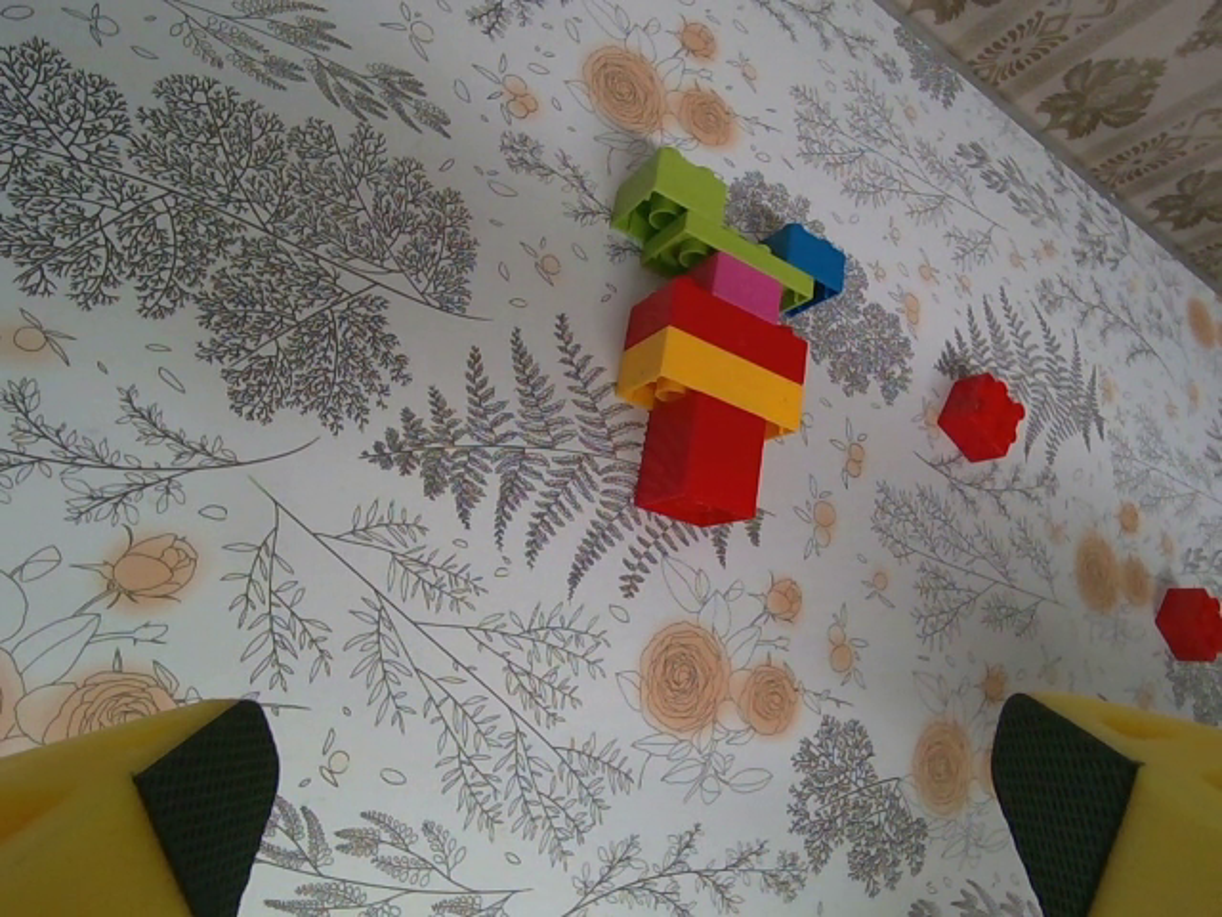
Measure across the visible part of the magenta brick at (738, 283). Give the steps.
Physical size ≈ 3.5 cm
Edge pixels: (700, 264), (780, 305)
Size in the image = sqrt((780 - 700)^2 + (305 - 264)^2) = 90 px
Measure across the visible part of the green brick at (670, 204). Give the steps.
Physical size ≈ 3.0 cm
Edge pixels: (652, 236), (693, 165)
Size in the image = sqrt((693 - 652)^2 + (236 - 165)^2) = 82 px
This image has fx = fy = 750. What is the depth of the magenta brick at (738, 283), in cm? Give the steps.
Depth = focal length * physical size / size in the image = 750 * 3.5 / 90 = 29.2 cm
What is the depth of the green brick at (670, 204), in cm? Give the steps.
Depth = focal length * physical size / size in the image = 750 * 3.0 / 82 = 27.4 cm
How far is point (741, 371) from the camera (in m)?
0.271
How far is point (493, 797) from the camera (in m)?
0.231
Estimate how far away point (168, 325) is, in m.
0.209
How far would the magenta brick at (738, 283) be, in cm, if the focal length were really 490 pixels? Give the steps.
Depth = focal length * physical size / size in the image = 490 * 3.5 / 90 = 19.1 cm
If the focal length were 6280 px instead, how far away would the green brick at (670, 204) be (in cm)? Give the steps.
Depth = focal length * physical size / size in the image = 6280 * 3.0 / 82 = 229.8 cm
